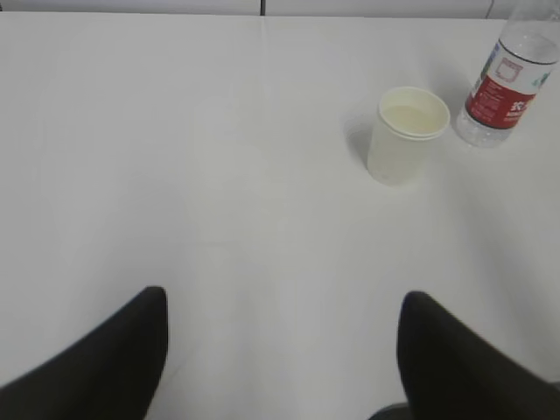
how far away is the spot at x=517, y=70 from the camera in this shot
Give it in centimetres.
Maybe 41.8 cm.
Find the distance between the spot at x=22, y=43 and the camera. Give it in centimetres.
Maybe 57.2 cm.
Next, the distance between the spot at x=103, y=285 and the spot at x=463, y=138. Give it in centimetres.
It's about 42.1 cm.
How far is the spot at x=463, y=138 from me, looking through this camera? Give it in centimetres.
Maybe 51.5 cm.
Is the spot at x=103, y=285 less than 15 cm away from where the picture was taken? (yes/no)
No
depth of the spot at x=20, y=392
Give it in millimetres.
70 mm, roughly.
